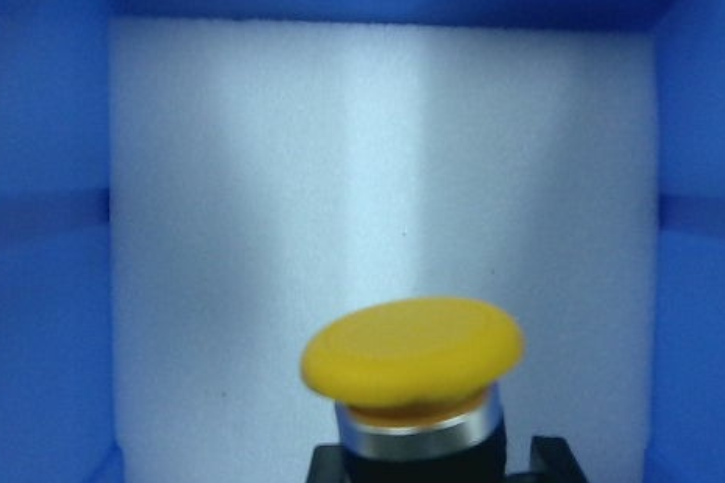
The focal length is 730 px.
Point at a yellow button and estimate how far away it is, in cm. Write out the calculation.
Pixel: (407, 357)
Edge pixels: (302, 374), (523, 342)
Span in pixels = √((523 − 302)² + (374 − 342)²) = 223 px
True span ≈ 4.3 cm
Distance = focal length × true span ÷ span in pixels = 730 × 4.3 ÷ 223 = 14.1 cm
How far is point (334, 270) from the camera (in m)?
0.231
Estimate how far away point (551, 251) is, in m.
0.234
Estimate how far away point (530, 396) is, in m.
0.236
